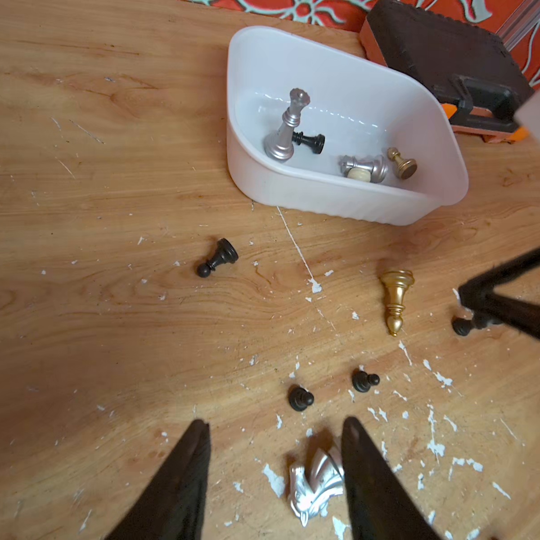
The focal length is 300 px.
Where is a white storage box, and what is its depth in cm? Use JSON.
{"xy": [372, 111], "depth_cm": 36.7}
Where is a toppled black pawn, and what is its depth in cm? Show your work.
Position in the image: (225, 254)
Opposite edges: (206, 277), (231, 245)
Span in the image = sqrt((231 - 206)^2 + (277 - 245)^2) = 41 px
Actual span: about 3.1 cm
Distance = focal length * actual span / span in the image = 300 * 3.1 / 41 = 22.7 cm
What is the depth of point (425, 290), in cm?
31.4
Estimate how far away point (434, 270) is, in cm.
33.0
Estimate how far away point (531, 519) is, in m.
0.252
